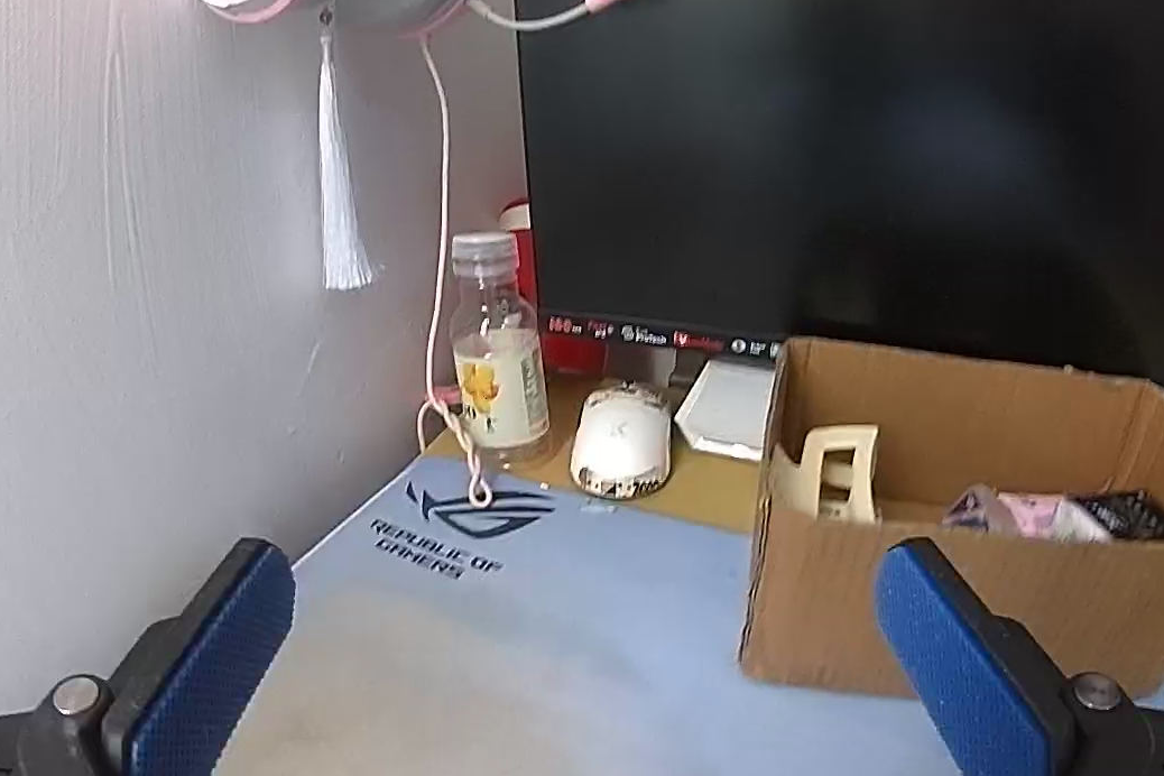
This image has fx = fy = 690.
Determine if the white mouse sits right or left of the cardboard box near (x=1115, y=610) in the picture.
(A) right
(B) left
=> (B)
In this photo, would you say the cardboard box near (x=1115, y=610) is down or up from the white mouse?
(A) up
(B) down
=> (B)
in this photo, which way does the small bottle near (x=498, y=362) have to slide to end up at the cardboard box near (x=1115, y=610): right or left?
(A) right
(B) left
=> (A)
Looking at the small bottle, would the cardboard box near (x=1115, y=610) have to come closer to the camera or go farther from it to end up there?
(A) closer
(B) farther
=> (B)
